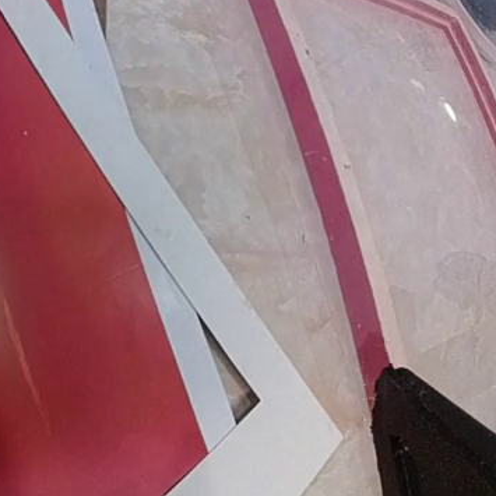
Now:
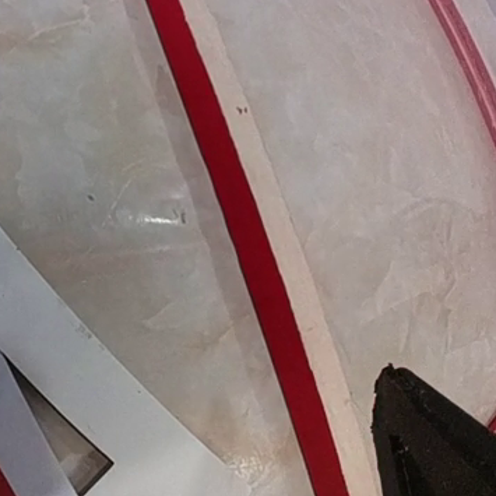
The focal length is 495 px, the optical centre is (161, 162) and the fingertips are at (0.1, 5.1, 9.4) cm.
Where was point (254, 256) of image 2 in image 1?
[350, 270]
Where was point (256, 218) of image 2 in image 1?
[354, 241]
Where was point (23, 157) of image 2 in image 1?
[205, 183]
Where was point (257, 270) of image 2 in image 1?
[351, 280]
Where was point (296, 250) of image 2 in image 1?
[379, 267]
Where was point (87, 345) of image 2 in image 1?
[248, 314]
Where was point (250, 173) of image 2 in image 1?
[352, 210]
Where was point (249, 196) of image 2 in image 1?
[350, 225]
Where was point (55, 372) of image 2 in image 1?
[228, 330]
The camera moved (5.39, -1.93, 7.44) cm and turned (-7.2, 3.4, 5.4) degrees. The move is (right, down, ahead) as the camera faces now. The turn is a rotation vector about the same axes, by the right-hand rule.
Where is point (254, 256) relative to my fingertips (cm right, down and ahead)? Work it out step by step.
Same point in image 1: (350, 270)
Lens distortion: too large to triangulate
Depth by eye ≈ 18.2 cm
Right of the camera = (x - centre x) * depth / focal length = (254 - 161) * 18.2 / 495 = 3.4 cm
Down from the camera = (y - centre y) * depth / focal length = (256 - 162) * 18.2 / 495 = 3.5 cm
From the fingertips = (right, down, depth) - fingertips = (3.4, 3.5, 18.2) - (0.1, 5.1, 9.4) = (3.3, -1.6, 8.8) cm
Between the fingers? no
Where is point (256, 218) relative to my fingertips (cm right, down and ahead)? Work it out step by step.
Same point in image 1: (354, 241)
Lens distortion: too large to triangulate
Depth by eye ≈ 17.9 cm
Right of the camera = (x - centre x) * depth / focal length = (256 - 161) * 17.9 / 495 = 3.4 cm
Down from the camera = (y - centre y) * depth / focal length = (218 - 162) * 17.9 / 495 = 2.0 cm
From the fingertips = (right, down, depth) - fingertips = (3.4, 2.0, 17.9) - (0.1, 5.1, 9.4) = (3.3, -3.1, 8.5) cm
Between the fingers? no
